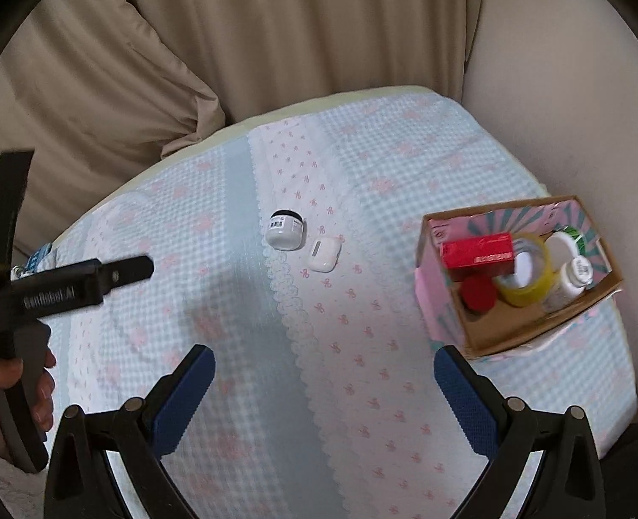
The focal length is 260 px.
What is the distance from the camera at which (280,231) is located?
378 millimetres

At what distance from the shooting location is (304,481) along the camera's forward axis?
0.734 ft

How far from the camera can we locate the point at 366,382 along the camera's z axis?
28.2 centimetres

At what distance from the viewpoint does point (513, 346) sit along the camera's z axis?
7.68 inches

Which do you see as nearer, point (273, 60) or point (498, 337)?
point (498, 337)

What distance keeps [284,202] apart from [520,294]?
40.4 centimetres

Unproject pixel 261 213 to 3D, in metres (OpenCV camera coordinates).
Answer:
(-0.103, -0.082, 0.453)

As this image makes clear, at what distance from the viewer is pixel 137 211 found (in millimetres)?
541

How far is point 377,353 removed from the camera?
300 mm

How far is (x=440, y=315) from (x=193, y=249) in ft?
1.386

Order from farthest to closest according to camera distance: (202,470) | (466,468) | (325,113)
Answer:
1. (325,113)
2. (202,470)
3. (466,468)

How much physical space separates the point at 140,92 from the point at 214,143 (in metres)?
0.294

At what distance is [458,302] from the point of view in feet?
0.746

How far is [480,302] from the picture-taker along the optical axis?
0.269m

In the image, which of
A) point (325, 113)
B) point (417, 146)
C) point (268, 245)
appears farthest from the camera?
point (325, 113)

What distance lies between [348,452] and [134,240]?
0.600 m

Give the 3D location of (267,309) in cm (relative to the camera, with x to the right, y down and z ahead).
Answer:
(-7.4, 7.1, 35.9)

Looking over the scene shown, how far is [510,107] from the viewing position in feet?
1.705

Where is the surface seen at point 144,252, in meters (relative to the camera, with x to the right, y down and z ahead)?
(-0.376, -0.020, 0.466)

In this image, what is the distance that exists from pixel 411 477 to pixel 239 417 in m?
0.230

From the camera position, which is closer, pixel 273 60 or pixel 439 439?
pixel 439 439

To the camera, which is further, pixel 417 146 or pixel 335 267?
pixel 417 146

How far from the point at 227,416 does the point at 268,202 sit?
364 mm
